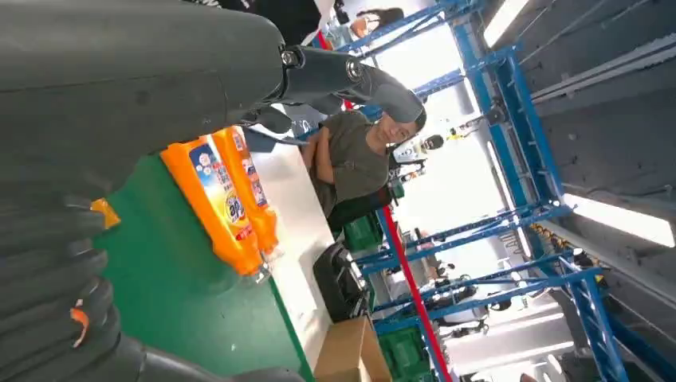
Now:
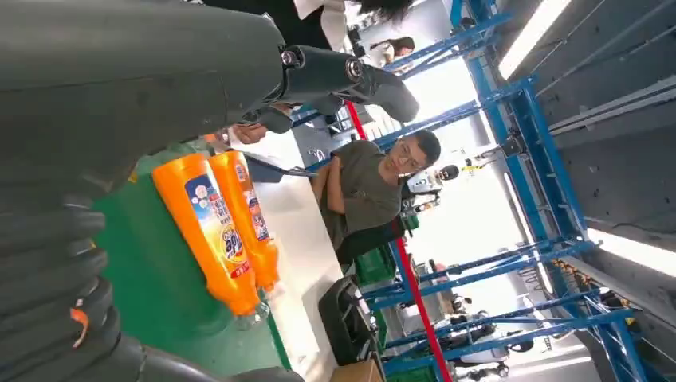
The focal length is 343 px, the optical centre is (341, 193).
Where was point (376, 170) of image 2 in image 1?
[364, 140]
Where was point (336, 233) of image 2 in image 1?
[326, 202]
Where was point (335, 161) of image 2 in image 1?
[323, 131]
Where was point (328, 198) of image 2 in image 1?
[318, 168]
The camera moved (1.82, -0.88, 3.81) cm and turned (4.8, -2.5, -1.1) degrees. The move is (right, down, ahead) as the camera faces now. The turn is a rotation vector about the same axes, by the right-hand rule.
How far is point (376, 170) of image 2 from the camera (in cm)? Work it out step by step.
In image 1: (364, 140)
Lens distortion: small
Without the rotation = (364, 140) rotated by (-4.8, 2.5, 1.1) degrees = (380, 170)
Shift in x = 380 − 376 = 4 px, too small to triangulate
Depth ≈ 160.4 cm
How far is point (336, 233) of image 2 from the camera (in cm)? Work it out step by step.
In image 1: (326, 202)
Lens distortion: small
Without the rotation = (326, 202) rotated by (-4.8, 2.5, 1.1) degrees = (340, 231)
Shift in x = 340 − 336 = 4 px, too small to triangulate
Depth ≈ 161.2 cm
